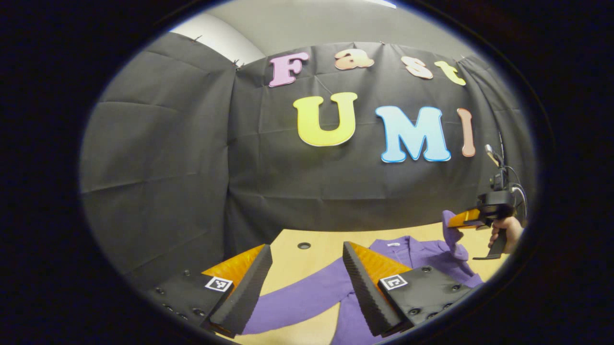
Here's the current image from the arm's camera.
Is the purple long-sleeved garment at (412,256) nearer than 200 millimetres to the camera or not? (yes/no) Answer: No.
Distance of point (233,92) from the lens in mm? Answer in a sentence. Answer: The camera is separated from point (233,92) by 1034 millimetres.
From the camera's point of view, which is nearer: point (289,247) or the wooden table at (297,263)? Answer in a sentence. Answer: Of point (289,247) and the wooden table at (297,263), the shallower in depth is the wooden table at (297,263).
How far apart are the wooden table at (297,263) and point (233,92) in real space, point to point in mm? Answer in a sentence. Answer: The distance from the wooden table at (297,263) to point (233,92) is 1451 millimetres.
